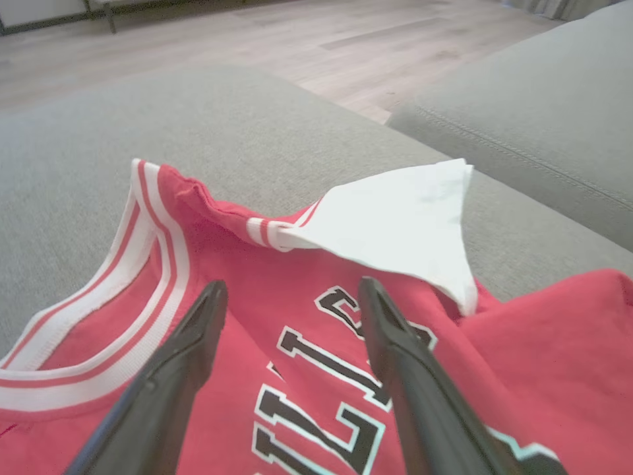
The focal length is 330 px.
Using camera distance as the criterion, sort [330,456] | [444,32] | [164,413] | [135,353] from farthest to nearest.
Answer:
[444,32] > [135,353] > [330,456] > [164,413]

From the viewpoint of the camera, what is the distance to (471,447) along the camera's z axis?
0.057 m

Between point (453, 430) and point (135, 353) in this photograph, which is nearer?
point (453, 430)

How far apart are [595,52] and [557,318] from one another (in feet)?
2.767

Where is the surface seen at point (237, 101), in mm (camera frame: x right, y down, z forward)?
(-97, -164, 401)

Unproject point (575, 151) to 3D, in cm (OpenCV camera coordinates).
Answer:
(32.0, -10.6, 42.9)

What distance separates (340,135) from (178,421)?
329 millimetres

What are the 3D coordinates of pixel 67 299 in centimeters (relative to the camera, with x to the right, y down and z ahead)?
(-13.9, 3.4, 16.8)

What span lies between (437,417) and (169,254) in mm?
163

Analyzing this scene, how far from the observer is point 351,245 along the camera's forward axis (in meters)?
0.173

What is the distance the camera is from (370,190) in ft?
0.726

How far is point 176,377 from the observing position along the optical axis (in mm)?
67

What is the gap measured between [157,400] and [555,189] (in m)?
0.493

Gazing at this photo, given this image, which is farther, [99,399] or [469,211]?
[469,211]

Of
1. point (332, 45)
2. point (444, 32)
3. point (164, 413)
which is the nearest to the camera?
point (164, 413)

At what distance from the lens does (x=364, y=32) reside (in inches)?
82.90

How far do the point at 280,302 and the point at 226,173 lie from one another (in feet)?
0.487

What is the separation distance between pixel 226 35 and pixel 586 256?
2.124 meters

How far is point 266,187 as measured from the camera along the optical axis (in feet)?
0.870

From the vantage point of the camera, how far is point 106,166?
0.906ft

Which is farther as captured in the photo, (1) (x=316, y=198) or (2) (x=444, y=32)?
(2) (x=444, y=32)

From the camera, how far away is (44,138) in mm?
314

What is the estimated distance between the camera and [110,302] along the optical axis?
0.165 meters
